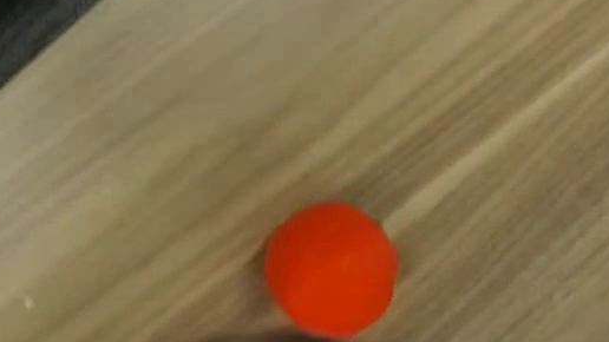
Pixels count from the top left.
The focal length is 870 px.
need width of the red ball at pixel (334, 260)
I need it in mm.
42 millimetres
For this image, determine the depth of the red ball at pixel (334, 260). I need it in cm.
27.5 centimetres
